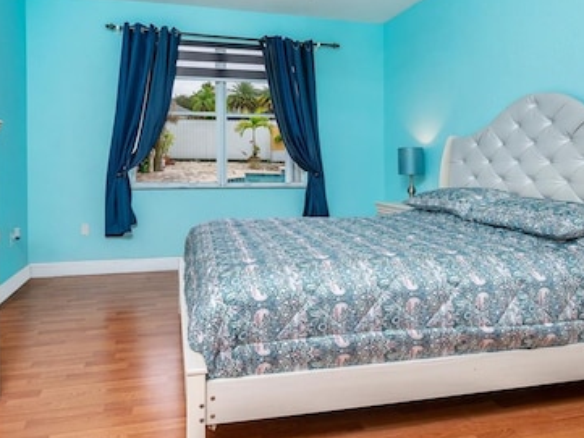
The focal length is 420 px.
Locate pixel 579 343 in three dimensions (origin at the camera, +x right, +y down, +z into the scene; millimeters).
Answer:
(1183, 502, 1891)

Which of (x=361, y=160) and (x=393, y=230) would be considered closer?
(x=393, y=230)

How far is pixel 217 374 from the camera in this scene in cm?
147

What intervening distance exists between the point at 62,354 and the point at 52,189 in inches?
80.2

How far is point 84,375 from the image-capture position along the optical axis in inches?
84.7

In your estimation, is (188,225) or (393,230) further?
(188,225)

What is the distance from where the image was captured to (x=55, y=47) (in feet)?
12.1

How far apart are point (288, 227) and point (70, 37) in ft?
9.53

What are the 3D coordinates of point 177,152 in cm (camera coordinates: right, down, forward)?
(-118, -69, 423)

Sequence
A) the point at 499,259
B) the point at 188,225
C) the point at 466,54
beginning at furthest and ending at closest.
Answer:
the point at 188,225
the point at 466,54
the point at 499,259

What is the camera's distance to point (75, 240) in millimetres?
3942

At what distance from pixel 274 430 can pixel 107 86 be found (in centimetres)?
341

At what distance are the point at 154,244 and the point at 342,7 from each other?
2977mm

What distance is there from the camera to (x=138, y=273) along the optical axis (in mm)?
4057

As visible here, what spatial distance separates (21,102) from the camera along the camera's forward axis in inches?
140

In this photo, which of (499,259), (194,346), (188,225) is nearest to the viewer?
(194,346)

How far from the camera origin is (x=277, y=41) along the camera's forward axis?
4106 millimetres

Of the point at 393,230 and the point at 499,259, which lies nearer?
the point at 499,259

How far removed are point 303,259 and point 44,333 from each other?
6.27 feet

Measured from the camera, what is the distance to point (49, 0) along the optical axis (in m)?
3.61

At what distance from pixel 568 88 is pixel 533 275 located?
4.92 ft

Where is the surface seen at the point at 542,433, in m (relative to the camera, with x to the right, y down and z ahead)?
(0.98, 0.83, 1.82)

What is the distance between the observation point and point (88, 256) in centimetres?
399
